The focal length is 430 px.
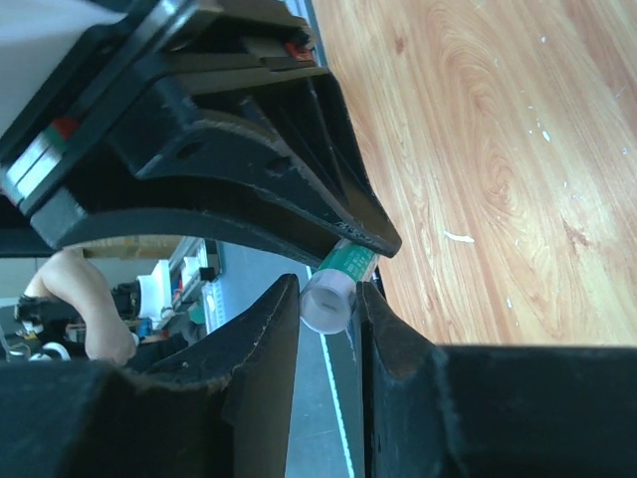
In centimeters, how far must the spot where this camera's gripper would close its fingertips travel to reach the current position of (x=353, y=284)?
1.0

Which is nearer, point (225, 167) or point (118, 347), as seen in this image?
point (225, 167)

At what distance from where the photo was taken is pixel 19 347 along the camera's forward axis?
907 millimetres

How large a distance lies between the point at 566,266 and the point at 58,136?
0.293 meters

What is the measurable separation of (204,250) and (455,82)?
2.222 feet

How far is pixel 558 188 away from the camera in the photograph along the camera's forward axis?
0.285 m

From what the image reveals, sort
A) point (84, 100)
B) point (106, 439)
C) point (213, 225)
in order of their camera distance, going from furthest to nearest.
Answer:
point (213, 225) → point (84, 100) → point (106, 439)

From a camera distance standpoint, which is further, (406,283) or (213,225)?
(406,283)

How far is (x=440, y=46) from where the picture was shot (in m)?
0.379

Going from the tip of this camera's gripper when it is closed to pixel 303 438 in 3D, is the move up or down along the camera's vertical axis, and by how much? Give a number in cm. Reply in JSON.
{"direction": "down", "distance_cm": 25.1}

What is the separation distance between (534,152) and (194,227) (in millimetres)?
259

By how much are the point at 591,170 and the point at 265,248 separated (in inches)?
8.96

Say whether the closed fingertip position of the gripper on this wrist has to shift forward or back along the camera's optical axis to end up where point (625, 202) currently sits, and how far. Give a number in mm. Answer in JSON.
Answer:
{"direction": "forward", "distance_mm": 99}

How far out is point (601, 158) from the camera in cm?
26.0

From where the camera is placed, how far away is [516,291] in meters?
0.312

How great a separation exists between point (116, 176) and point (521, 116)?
0.292 m

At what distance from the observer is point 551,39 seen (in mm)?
290

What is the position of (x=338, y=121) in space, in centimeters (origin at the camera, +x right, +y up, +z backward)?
(0.9, 4.8, -17.4)

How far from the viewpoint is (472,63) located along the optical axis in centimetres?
35.0

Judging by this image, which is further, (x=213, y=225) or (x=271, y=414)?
(x=213, y=225)

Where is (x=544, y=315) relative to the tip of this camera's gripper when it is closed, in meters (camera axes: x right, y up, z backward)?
(0.157, -0.037, -0.142)

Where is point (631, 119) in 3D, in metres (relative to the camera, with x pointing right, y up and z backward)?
(0.190, 0.072, -0.246)

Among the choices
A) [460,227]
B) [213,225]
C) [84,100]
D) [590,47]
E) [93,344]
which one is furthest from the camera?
[93,344]

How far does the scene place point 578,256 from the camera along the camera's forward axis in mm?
273

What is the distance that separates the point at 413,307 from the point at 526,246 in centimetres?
13.1

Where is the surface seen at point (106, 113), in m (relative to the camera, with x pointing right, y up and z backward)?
(-0.045, 0.027, -0.093)

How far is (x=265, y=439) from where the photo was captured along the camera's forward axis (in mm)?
98
